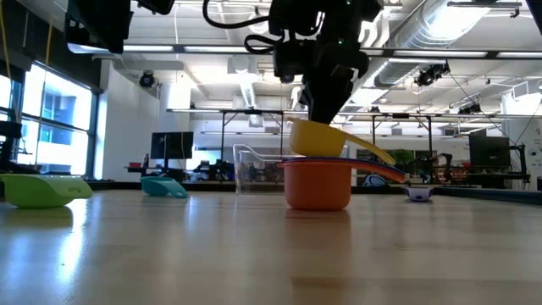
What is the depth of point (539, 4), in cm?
39.2
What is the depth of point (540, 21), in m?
0.397
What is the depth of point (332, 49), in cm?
30.1
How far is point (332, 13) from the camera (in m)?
0.380
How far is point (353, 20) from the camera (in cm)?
37.6
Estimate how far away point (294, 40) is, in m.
0.354
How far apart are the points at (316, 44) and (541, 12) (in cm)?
32.9
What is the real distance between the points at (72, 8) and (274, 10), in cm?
24.0
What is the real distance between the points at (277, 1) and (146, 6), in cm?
17.2
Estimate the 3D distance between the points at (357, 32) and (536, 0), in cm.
26.4
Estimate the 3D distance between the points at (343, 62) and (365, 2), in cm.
14.9
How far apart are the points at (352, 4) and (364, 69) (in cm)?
13.4
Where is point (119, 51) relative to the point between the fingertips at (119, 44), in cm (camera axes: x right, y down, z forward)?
-0.4, 0.4, 0.7
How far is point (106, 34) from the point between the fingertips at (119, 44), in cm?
2.2
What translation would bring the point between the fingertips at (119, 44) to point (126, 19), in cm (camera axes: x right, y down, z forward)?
0.9, -2.2, -0.5
